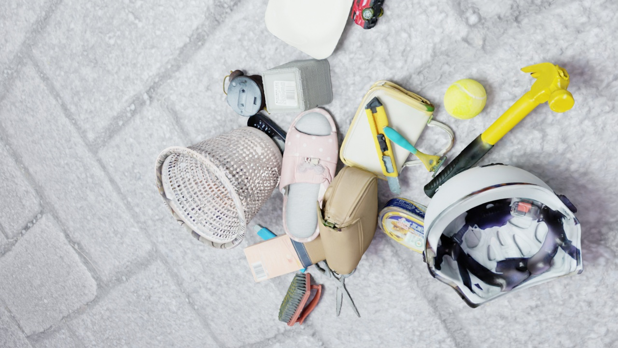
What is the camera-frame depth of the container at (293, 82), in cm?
82.1
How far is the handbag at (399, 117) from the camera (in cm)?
80.1
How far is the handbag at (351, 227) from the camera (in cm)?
82.7
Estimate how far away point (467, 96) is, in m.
0.69
